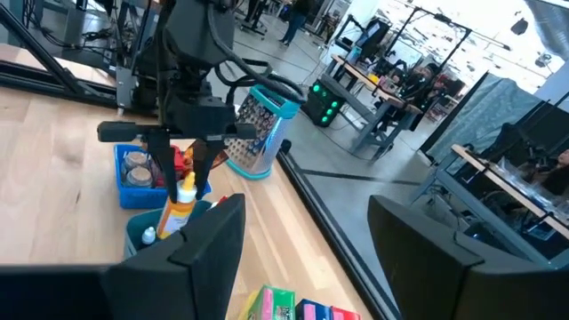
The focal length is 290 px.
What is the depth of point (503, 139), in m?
2.994
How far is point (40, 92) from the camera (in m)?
0.592
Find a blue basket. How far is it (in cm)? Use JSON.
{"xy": [137, 198], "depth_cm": 46.4}
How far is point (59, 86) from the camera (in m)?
0.612
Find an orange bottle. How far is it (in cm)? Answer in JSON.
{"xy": [176, 212], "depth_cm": 37.0}
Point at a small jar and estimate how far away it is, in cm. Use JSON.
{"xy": [139, 176], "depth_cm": 46.6}
